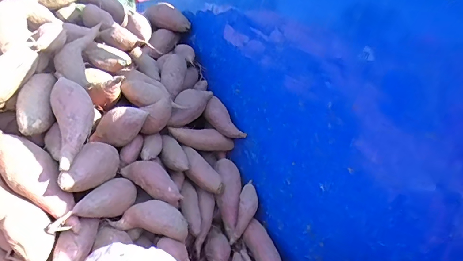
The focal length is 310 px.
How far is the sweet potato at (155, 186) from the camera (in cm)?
58.3
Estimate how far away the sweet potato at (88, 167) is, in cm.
52.7
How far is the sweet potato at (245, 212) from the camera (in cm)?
65.2
